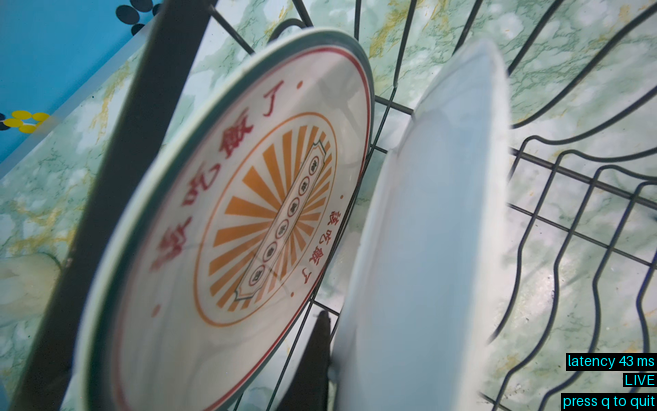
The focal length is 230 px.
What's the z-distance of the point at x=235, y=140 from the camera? 70 mm
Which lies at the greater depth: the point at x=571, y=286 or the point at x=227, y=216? the point at x=571, y=286
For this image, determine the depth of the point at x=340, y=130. 128 mm
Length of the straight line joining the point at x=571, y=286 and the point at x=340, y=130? 220 mm
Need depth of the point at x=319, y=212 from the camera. 152 mm
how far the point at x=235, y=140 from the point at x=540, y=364 269 mm
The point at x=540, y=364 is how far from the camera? 187 mm
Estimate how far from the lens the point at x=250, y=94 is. 67 mm
